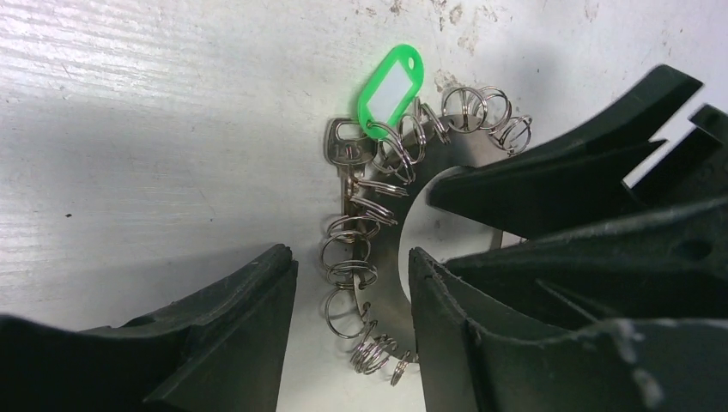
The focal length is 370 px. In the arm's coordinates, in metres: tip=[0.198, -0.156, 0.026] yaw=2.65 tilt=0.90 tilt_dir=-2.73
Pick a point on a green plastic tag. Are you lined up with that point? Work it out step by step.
Green plastic tag: at (392, 86)
Where the gripper would land if lowered straight down: (325, 241)
Offset right in the picture ≈ 0.033 m
Offset up in the picture ≈ 0.067 m
Picture right, in the arm's axes = (cos(yaw), sin(yaw)) = (cos(2.65), sin(2.65)) = (-0.882, 0.472)
Picture up, in the arm's axes = (-sin(yaw), cos(yaw)) = (-0.472, -0.882)
Move = offset right * picture right + offset up * picture up = 0.033 * (-0.882, 0.472) + 0.067 * (-0.472, -0.882) = (-0.061, -0.044) m
Target = tip + move = (0.198, -0.156) + (-0.061, -0.044) = (0.137, -0.200) m
Length of the move = sqrt((-0.061)^2 + (-0.044)^2) = 0.075 m
Lined up (within 0.02 m)? 0.075 >= 0.02, so no
